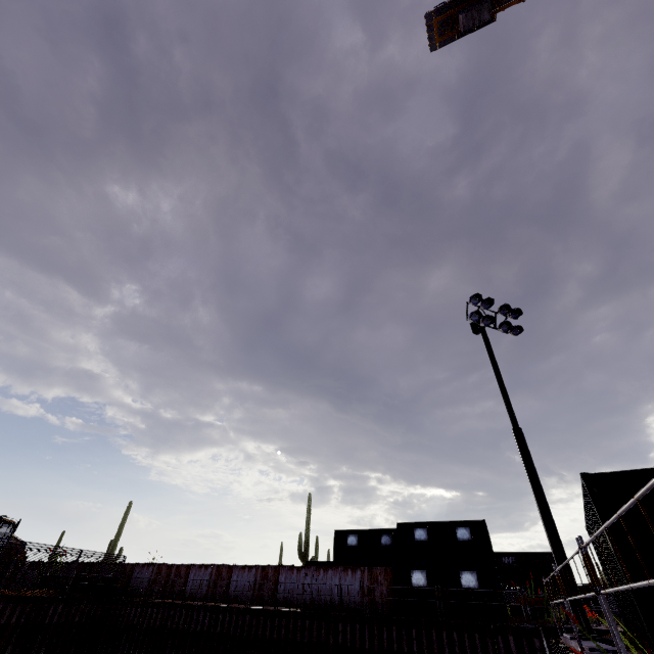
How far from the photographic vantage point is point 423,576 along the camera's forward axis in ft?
64.7

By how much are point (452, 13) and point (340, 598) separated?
2049 inches

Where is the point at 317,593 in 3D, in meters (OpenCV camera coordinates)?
(-0.63, 17.38, 21.34)

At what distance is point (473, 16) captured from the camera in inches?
1259

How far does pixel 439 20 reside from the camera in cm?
3422

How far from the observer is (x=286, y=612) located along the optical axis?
1928cm

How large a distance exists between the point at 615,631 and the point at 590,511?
3721 mm

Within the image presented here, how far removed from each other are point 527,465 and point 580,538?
770 cm

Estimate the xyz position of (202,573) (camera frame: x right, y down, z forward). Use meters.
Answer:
(-9.50, 18.89, 25.03)

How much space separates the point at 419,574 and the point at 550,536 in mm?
13166

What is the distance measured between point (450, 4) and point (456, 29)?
2.17 metres

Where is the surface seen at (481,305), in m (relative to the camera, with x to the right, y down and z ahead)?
(7.01, -0.99, 14.80)

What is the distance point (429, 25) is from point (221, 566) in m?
54.3

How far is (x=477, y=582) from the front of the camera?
18594 millimetres

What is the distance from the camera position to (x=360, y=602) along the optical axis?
20156mm

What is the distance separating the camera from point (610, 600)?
102 ft

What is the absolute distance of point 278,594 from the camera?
22172mm

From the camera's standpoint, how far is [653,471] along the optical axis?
577 centimetres
